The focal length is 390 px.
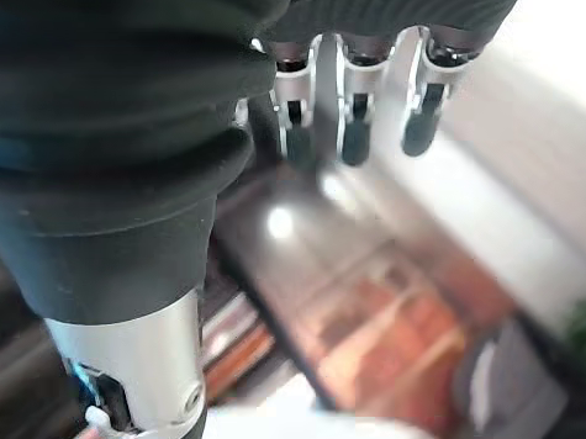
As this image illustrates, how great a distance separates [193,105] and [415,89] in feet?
0.423

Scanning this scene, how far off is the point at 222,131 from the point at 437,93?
111mm

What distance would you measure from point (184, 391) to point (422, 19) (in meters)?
0.107

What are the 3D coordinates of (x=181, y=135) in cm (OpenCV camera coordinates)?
(-1.8, -1.4, 6.6)

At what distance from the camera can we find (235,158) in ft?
0.249

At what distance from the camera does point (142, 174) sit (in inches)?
2.50

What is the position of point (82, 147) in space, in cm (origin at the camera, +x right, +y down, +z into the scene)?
(-3.1, -1.0, 5.9)

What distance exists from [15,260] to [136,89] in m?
0.042

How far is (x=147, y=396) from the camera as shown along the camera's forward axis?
88 millimetres

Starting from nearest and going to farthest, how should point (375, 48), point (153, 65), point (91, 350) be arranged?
point (153, 65) < point (91, 350) < point (375, 48)

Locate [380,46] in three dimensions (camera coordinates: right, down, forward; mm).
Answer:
(30, -58, 138)

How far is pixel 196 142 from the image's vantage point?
0.226 feet

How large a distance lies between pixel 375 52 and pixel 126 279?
11.6 centimetres

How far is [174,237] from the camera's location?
0.248ft

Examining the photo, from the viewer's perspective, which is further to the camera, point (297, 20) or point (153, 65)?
point (297, 20)

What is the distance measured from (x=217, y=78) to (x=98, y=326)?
0.179ft

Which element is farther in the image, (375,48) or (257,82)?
(375,48)

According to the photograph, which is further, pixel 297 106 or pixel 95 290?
pixel 297 106

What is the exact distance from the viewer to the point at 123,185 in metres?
0.062

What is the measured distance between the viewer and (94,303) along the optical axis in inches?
2.99

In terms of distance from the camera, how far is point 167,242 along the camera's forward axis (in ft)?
0.246

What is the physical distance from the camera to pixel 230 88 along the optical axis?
0.066m

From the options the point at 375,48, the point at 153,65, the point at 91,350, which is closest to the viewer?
the point at 153,65
